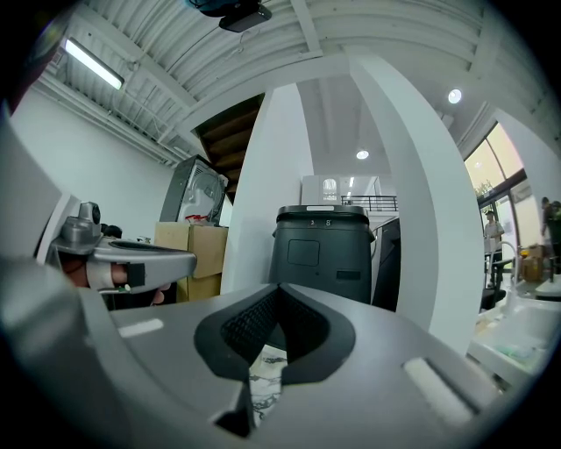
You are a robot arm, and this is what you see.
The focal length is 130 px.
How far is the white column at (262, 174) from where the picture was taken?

0.92 m

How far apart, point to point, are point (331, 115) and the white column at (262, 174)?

4.73 m

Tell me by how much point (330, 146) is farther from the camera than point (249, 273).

4.07 m

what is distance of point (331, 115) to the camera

3.73 m

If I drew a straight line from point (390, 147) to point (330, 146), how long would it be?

5.38 m

